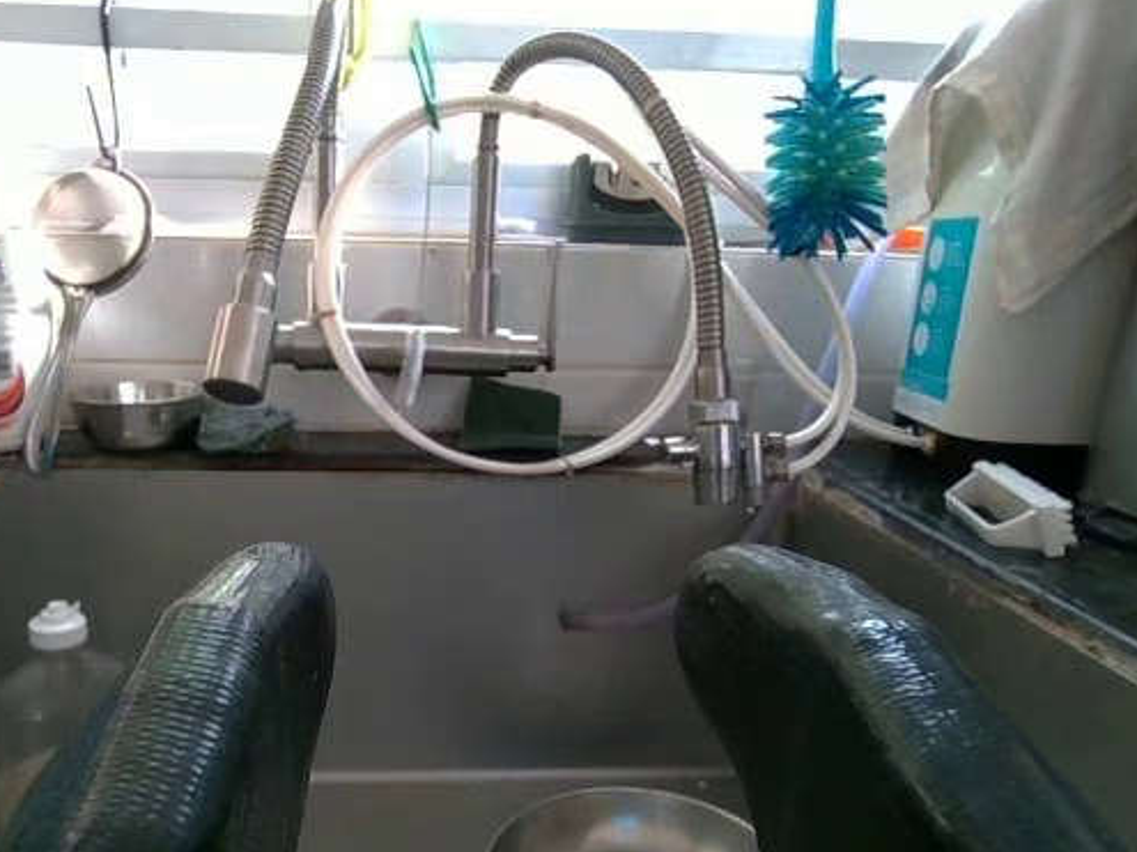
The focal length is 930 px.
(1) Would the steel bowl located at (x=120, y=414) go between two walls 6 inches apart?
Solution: yep
